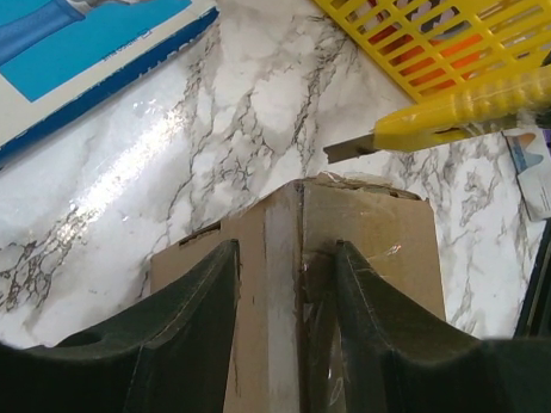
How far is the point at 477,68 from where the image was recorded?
1.256 feet

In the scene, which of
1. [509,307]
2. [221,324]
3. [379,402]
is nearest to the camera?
[379,402]

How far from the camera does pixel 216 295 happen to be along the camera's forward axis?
112mm

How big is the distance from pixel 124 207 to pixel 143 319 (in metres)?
0.230

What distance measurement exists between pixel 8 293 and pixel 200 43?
215 mm

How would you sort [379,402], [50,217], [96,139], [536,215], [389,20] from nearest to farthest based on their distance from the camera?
1. [379,402]
2. [50,217]
3. [96,139]
4. [389,20]
5. [536,215]

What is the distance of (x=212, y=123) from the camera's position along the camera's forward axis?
0.348 metres

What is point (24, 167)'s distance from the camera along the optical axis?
0.281 metres

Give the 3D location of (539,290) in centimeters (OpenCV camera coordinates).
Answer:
(29.3, 9.3, 49.9)

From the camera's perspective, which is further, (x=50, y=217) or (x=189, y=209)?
(x=189, y=209)

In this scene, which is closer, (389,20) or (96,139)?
(96,139)

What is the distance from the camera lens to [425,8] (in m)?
0.365

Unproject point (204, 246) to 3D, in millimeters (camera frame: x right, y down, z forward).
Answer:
(-33, 19, 225)

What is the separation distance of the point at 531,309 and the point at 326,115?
0.310m

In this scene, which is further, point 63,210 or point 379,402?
point 63,210

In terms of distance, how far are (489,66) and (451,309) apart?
22.0cm

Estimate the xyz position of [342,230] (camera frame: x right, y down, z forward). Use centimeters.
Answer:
(2.3, 0.8, 15.5)

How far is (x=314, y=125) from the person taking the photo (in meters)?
0.395

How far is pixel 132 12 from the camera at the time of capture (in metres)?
0.306

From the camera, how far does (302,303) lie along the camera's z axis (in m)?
0.141

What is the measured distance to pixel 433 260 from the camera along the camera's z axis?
173 millimetres

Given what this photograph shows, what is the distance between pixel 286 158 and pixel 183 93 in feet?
0.306

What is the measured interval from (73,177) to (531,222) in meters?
0.479
